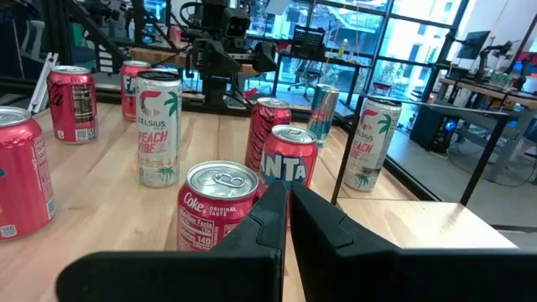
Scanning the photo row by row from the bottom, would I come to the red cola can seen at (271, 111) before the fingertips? no
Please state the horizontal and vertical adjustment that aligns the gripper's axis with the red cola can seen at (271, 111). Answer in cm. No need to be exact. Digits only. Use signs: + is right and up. (-1, -4)
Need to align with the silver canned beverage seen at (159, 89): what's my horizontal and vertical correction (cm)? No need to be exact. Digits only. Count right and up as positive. (-14, 1)
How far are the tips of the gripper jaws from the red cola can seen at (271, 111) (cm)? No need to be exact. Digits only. 32
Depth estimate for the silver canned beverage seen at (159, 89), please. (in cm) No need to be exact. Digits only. 33
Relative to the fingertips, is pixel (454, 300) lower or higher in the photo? lower
